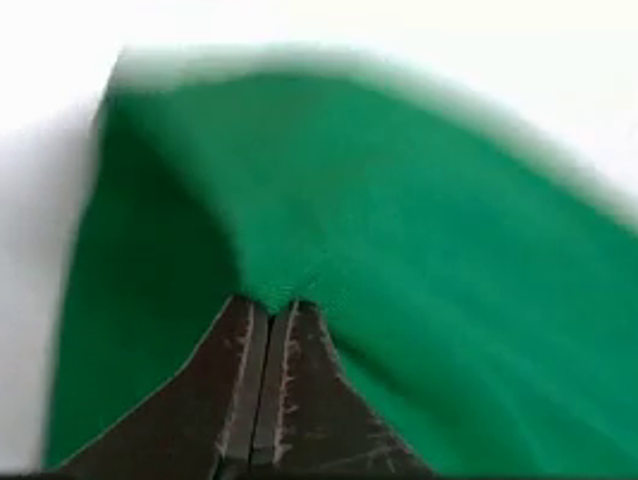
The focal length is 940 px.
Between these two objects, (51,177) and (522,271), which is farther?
(522,271)

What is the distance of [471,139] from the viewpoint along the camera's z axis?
15.64 inches

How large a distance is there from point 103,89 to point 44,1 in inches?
1.50

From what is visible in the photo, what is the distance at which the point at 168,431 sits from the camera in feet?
0.302

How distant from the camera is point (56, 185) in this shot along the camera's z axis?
34.4 cm

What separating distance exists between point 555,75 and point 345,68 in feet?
0.327

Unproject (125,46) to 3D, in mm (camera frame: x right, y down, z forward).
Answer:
(-73, -73, 350)

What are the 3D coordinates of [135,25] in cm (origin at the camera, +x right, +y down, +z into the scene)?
(-6.9, -8.1, 35.1)

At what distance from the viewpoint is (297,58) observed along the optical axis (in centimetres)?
37.3

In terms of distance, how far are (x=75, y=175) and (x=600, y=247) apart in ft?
0.755

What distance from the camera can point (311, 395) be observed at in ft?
0.336

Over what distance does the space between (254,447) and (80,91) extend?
28.0 centimetres

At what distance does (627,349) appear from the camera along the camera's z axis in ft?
1.361

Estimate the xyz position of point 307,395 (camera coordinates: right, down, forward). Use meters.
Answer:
(-0.001, 0.017, 0.102)

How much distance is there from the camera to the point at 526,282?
0.397 m

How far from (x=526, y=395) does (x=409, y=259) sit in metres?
0.073

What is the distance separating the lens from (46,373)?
34.7 centimetres

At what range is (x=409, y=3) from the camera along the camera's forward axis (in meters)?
0.388

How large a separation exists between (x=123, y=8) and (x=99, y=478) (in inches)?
11.63
